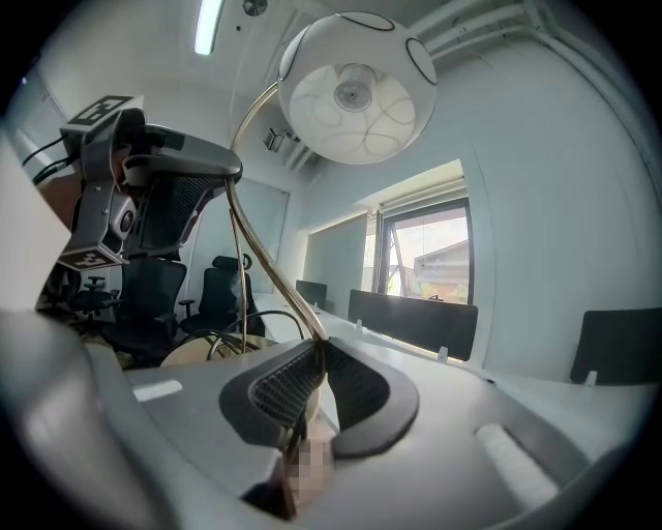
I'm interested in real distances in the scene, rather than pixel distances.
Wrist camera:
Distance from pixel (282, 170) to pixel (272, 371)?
It's about 269.3 centimeters.

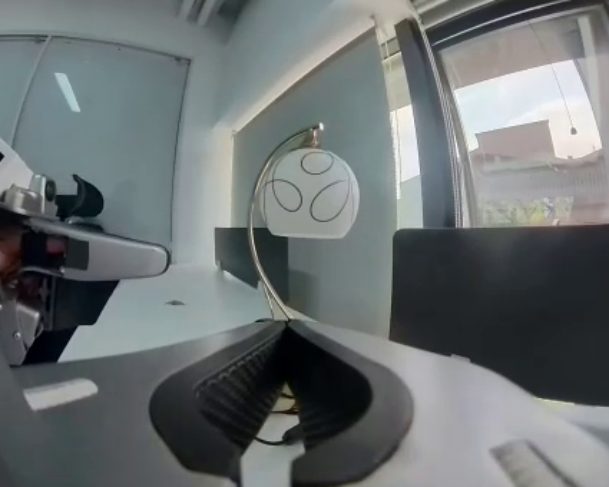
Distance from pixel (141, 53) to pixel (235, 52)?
It's about 71.8 centimeters.

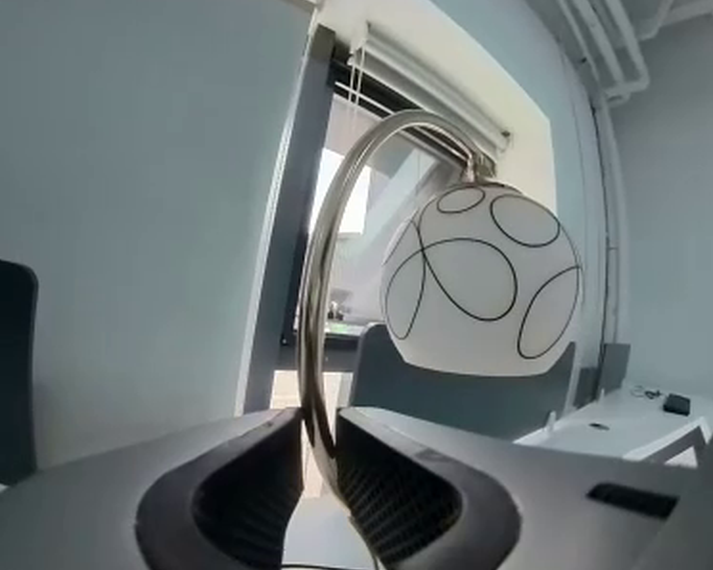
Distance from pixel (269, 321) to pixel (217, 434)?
It's about 50.0 centimeters.

